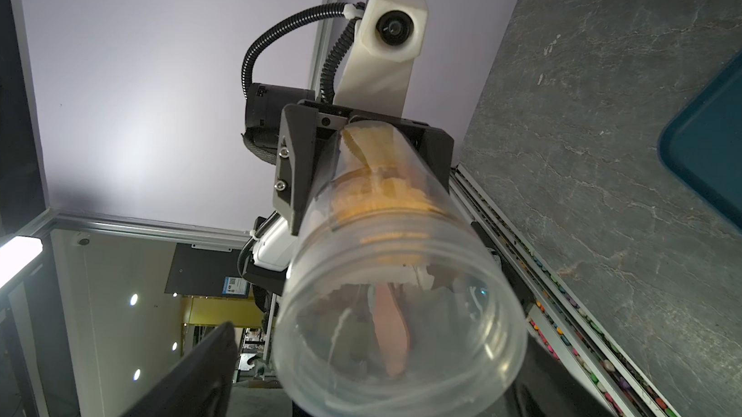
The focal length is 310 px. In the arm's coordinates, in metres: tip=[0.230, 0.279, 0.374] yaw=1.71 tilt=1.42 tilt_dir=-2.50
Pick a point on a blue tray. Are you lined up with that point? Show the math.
Blue tray: pixel (722, 142)
Spot straight below the gripper: right of the picture
Error right in the picture: about -0.019 m
Error up in the picture: about 0.173 m
Picture right, in the arm's axes = (cos(yaw), sin(yaw)) = (cos(1.71), sin(1.71)) = (-0.139, 0.990)
Picture up, in the arm's axes = (-sin(yaw), cos(yaw)) = (-0.990, -0.139)
Move = error right * picture right + error up * picture up = -0.019 * (-0.139, 0.990) + 0.173 * (-0.990, -0.139) = (-0.169, -0.043) m
Target = tip + move = (0.230, 0.279) + (-0.169, -0.043) = (0.061, 0.236) m
Length of the move = sqrt((-0.169)^2 + (-0.043)^2) = 0.174 m
Lined up (within 0.02 m)? 0.174 >= 0.02, so no
